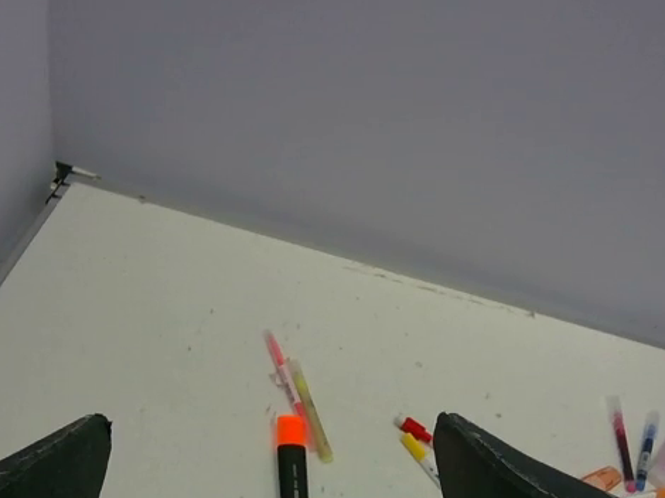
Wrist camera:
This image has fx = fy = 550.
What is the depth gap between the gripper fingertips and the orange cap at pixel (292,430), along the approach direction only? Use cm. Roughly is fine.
20 cm
